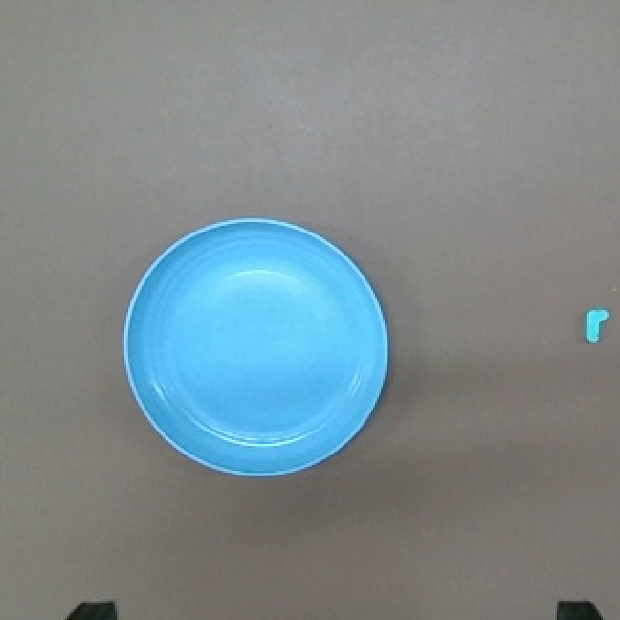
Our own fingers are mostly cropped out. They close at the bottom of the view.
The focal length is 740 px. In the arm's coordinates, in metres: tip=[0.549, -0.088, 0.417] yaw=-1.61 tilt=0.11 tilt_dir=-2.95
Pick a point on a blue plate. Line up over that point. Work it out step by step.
Blue plate: at (257, 347)
Spot straight below the gripper: (359, 315)
Offset right in the image: about -0.080 m
Offset up in the image: about -0.024 m
Image right, in the arm's axes = (cos(yaw), sin(yaw)) = (cos(-1.61), sin(-1.61)) = (-0.039, -0.999)
Image up, in the arm's axes = (-sin(yaw), cos(yaw)) = (0.999, -0.039)
Move = offset right * image right + offset up * image up = -0.080 * (-0.039, -0.999) + (-0.024) * (0.999, -0.039) = (-0.021, 0.081) m
Goal = tip + move = (0.549, -0.088) + (-0.021, 0.081) = (0.528, -0.007) m
Length of the move = sqrt((-0.021)^2 + 0.081^2) = 0.084 m
Lined up before the move (within 0.02 m)? 0.084 >= 0.02, so no
